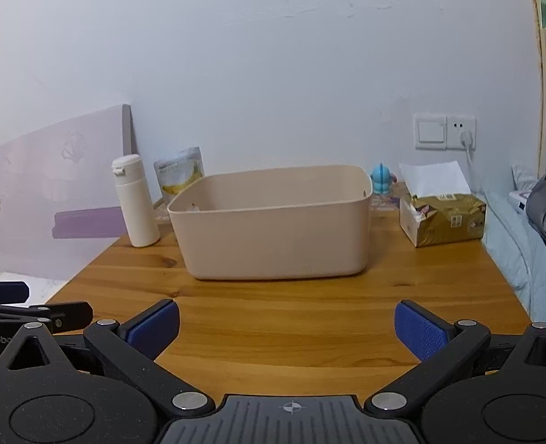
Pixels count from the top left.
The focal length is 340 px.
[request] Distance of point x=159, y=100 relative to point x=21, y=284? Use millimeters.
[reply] 743 millimeters.
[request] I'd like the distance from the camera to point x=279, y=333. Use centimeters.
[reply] 37.0 centimeters.
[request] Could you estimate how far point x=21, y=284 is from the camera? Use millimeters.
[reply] 226 millimeters.
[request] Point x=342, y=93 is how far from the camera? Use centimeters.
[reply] 76.8 centimeters.
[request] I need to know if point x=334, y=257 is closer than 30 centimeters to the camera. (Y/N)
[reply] N.
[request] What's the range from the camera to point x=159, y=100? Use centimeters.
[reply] 85.3 centimeters.
